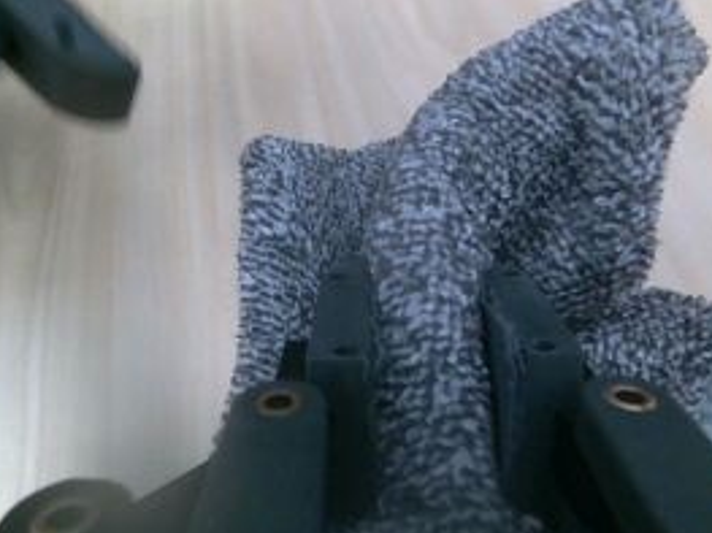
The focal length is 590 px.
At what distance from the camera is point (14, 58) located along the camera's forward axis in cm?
10.3

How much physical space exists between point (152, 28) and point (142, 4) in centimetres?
2.2

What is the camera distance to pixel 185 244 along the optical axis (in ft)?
0.689

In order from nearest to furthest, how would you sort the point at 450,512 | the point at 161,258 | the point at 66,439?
1. the point at 450,512
2. the point at 66,439
3. the point at 161,258

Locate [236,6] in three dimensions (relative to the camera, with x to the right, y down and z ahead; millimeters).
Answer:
(-56, -122, 278)

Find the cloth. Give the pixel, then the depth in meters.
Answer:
(553, 152), 0.093 meters

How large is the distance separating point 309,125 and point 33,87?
5.22 inches

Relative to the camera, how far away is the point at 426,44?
250 millimetres

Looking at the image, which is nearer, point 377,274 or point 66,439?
point 377,274

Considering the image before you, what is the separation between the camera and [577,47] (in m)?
0.090

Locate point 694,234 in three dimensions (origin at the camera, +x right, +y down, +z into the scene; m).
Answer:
(0.111, -0.011, 0.190)

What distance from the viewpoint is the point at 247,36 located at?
26.6 cm

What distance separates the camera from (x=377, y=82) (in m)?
0.241

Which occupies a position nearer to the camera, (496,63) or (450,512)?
(450,512)

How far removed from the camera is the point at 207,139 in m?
0.235

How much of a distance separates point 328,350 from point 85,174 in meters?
0.197

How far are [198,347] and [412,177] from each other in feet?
0.386

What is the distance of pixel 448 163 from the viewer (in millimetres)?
95
